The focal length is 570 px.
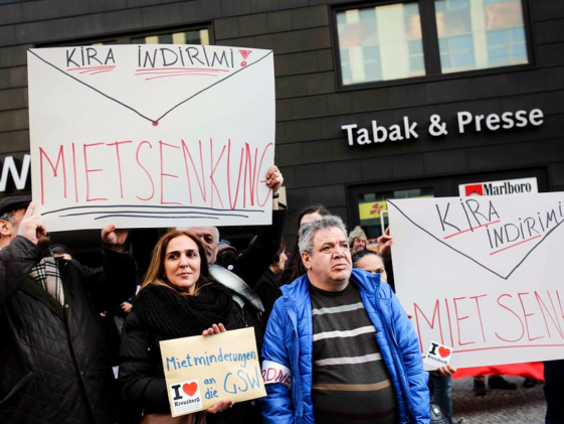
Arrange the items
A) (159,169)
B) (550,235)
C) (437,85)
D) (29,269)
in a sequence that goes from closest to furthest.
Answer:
(29,269) < (159,169) < (550,235) < (437,85)

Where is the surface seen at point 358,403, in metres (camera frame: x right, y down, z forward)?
(0.33, 0.82, 2.46)

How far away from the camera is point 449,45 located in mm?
8582

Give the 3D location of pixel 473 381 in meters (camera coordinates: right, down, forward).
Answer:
(2.34, 2.07, 7.03)

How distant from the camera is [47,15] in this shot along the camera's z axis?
908 centimetres

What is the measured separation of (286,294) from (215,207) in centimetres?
54

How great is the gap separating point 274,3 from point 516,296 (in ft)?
21.9

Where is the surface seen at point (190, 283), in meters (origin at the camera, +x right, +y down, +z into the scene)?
(-0.42, 0.33, 2.64)

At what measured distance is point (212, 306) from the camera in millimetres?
2585

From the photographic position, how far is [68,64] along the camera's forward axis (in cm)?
270

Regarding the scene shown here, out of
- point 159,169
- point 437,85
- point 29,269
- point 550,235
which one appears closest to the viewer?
point 29,269

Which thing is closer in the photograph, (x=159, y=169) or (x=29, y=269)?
(x=29, y=269)

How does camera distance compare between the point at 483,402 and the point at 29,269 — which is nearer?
the point at 29,269

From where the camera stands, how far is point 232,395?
7.91ft

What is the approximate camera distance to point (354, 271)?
2767 mm

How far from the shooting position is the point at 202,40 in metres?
8.99

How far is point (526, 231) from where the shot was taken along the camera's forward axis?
3.28m

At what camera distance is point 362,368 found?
2.51 metres

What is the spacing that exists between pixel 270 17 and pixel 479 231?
630 cm

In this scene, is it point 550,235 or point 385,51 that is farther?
point 385,51

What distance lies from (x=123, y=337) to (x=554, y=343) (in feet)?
7.48

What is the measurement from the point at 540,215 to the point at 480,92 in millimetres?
5461

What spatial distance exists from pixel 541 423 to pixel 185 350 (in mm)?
4039
